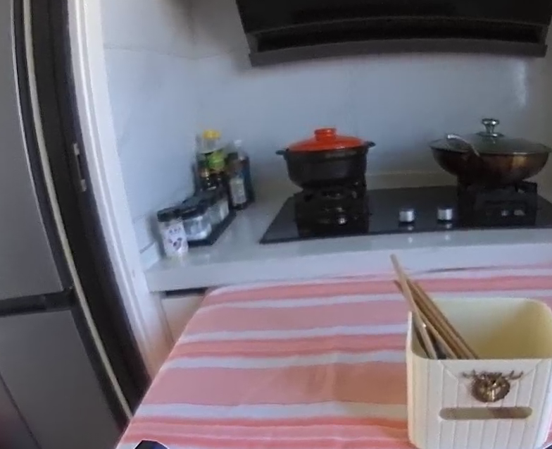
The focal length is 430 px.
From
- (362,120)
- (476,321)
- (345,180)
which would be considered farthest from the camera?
(362,120)

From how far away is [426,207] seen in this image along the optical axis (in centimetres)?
106.6

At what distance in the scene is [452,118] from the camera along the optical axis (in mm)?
1273

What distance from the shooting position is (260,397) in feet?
1.761

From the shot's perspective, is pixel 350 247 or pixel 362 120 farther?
pixel 362 120

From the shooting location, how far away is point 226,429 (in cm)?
48.7

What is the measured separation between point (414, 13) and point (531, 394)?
1.074m

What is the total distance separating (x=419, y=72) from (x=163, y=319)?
102.1 cm

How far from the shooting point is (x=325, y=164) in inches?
41.41

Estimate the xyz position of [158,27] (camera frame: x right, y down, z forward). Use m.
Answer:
(-0.331, -0.544, 1.077)

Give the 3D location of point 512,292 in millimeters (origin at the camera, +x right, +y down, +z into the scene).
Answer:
(424, 109, 697)

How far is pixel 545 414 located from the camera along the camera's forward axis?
1.118 feet

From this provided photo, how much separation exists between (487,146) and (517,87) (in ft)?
1.470

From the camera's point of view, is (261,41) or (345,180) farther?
(261,41)

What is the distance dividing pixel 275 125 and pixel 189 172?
31.7 cm

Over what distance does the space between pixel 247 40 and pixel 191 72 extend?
20.8 centimetres

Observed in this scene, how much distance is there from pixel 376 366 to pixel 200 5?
1.263 m

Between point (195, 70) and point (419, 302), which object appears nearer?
point (419, 302)

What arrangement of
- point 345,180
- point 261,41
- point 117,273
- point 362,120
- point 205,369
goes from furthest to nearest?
point 362,120 > point 261,41 > point 345,180 > point 117,273 > point 205,369

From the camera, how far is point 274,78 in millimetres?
1341

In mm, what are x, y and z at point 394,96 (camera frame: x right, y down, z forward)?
(350, -413, 1293)

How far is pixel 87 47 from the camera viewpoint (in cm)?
75.9

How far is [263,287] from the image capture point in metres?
0.867
